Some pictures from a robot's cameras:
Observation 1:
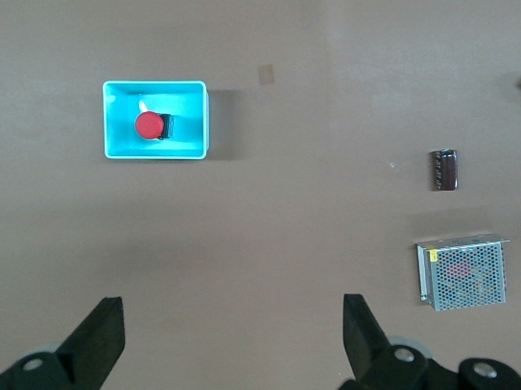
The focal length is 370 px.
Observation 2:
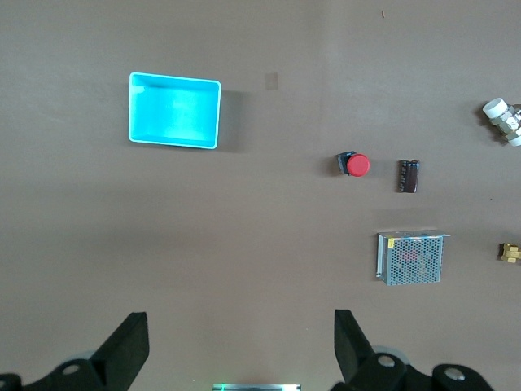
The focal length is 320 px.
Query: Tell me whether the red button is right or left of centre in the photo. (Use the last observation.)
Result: right
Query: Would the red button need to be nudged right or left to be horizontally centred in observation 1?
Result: right
